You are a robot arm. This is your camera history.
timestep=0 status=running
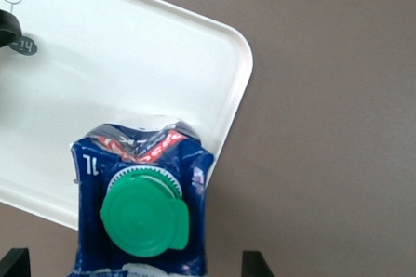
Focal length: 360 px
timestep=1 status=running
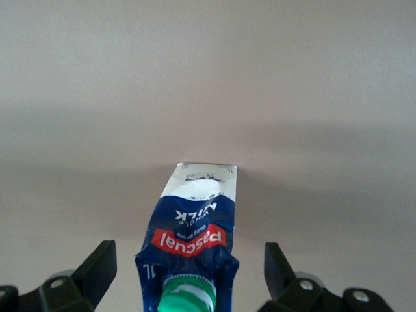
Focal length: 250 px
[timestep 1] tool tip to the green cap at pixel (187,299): 34 mm.
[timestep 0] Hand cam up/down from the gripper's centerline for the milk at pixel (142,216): Up.
